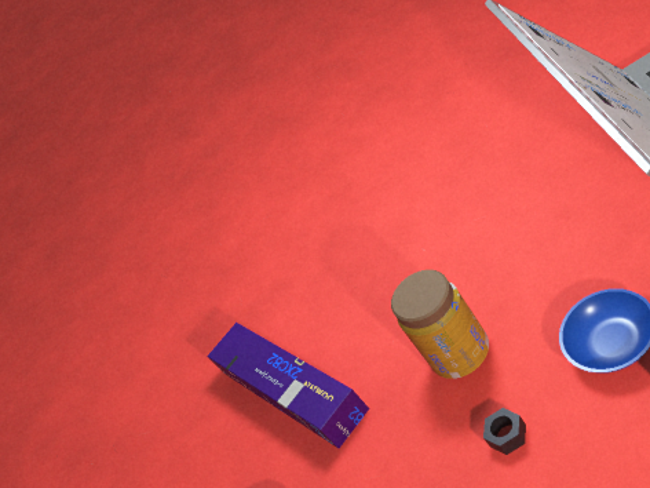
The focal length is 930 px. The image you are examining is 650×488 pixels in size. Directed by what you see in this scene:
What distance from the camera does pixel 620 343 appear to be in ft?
2.635

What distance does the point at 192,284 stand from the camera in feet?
3.840

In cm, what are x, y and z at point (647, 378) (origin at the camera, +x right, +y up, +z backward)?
(27.3, -11.4, -77.3)

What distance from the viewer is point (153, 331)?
114.8 centimetres

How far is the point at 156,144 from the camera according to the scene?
1.439 meters

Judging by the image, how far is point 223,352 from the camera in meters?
1.003

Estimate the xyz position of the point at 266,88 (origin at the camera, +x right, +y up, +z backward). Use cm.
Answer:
(-8.6, 22.9, -138.8)

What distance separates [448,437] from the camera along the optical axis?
2.750 ft

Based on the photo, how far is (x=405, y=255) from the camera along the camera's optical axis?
3.332 feet

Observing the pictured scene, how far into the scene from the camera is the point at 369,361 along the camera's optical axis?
3.095 ft

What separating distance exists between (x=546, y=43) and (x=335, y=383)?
1.256ft

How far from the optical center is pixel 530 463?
77.9 centimetres

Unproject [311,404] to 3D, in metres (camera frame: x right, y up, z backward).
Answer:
(-0.012, -0.152, -0.894)
